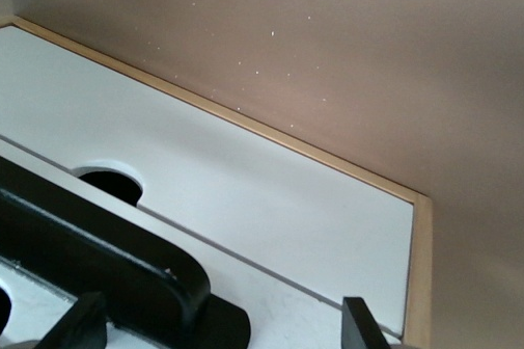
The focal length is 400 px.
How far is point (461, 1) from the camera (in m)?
0.20
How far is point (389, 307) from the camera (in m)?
0.19
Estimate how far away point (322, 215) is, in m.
0.22
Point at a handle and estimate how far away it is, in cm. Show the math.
Pixel: (54, 231)
Edges: (56, 285), (97, 205)
Size in the image = sqrt((97 - 56)**2 + (285 - 205)**2) = 90 px
Actual size ~ 3.6 cm
Distance = focal length * actual size / size in the image = 400 * 3.6 / 90 = 16.0 cm
